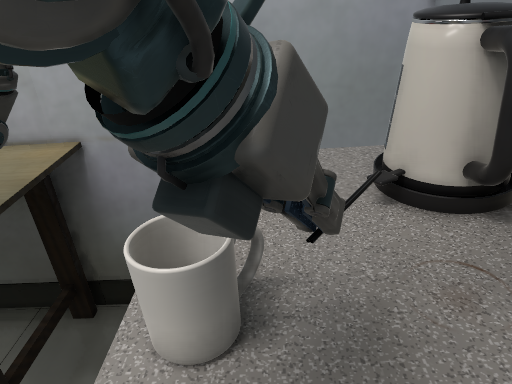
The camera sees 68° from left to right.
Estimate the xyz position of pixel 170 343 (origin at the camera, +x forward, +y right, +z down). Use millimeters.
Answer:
(283, -63, 112)

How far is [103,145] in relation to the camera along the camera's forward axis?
1.328m

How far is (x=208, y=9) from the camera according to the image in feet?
0.347

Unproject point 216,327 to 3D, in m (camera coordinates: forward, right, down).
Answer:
(0.283, -0.029, 0.101)

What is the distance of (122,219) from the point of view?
57.81 inches

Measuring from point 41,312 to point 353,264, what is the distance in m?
1.695

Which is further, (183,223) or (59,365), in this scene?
(59,365)

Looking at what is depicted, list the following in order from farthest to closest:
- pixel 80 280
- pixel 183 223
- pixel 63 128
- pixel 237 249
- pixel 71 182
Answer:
1. pixel 80 280
2. pixel 71 182
3. pixel 63 128
4. pixel 237 249
5. pixel 183 223

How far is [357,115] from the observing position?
49.32 inches

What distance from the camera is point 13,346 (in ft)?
4.927

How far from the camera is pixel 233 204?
152 millimetres

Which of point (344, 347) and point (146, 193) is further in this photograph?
point (146, 193)

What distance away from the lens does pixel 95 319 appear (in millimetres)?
1597

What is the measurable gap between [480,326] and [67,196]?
1432mm

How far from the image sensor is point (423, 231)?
1.411ft

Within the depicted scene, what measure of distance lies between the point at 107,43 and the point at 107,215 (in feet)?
4.830

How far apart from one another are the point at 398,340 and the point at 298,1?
1043 millimetres

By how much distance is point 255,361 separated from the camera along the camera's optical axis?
0.294 m

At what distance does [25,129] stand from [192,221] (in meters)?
1.403

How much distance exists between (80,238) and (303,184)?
60.90 inches

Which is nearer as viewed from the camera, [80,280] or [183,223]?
[183,223]

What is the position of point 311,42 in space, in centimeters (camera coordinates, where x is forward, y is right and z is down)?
(115.3, 16.8, -45.2)

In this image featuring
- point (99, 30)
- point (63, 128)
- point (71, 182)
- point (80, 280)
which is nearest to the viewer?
point (99, 30)
